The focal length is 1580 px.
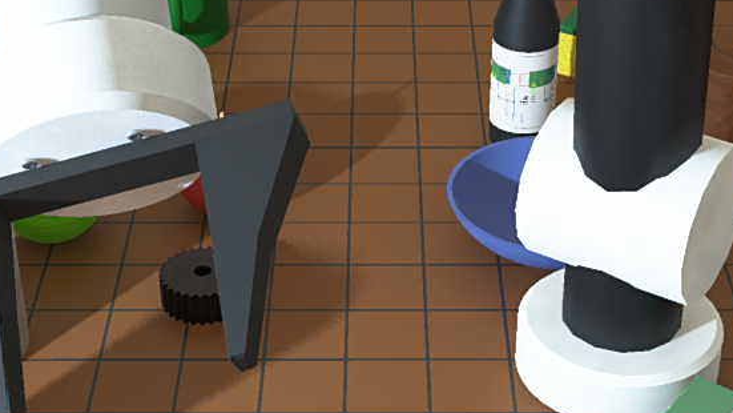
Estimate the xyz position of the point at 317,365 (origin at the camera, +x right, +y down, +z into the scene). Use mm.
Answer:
(-27, 86, 857)

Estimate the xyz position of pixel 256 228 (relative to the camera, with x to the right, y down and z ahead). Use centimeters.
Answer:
(-3.2, 0.6, 46.6)

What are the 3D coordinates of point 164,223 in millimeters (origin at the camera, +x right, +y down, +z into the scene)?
(-124, 10, 974)

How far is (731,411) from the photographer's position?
0.765 meters

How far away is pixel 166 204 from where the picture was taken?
39.03 inches

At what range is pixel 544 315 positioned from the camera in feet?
2.745

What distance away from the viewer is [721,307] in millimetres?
900

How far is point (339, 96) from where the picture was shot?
1106mm

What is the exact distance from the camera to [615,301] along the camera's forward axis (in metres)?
0.794

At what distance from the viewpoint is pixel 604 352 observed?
81.0 centimetres

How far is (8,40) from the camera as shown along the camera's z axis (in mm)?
474

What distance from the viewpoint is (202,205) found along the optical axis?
0.956 m
